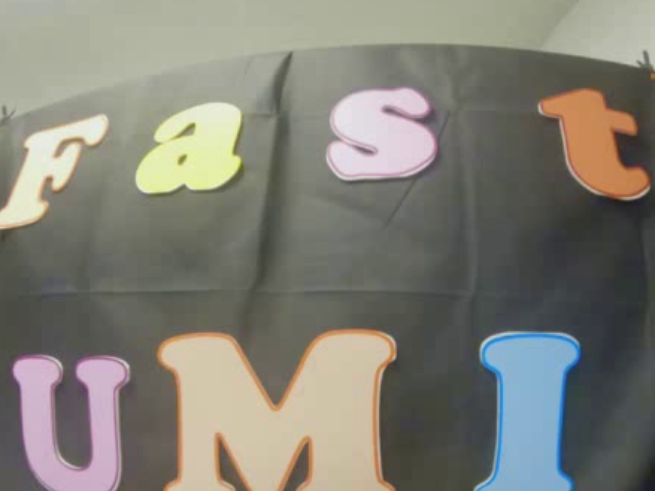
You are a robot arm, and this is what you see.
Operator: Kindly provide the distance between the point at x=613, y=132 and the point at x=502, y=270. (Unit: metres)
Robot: Straight line: 0.420 m.
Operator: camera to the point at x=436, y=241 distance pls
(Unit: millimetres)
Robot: About 757 mm from the camera.
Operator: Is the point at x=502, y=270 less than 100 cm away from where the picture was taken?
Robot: Yes
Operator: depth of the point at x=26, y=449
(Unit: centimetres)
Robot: Estimated at 68.7 cm.
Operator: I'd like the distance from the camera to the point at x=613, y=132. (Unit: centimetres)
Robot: 79.0 cm from the camera.
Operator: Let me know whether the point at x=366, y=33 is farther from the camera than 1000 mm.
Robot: Yes
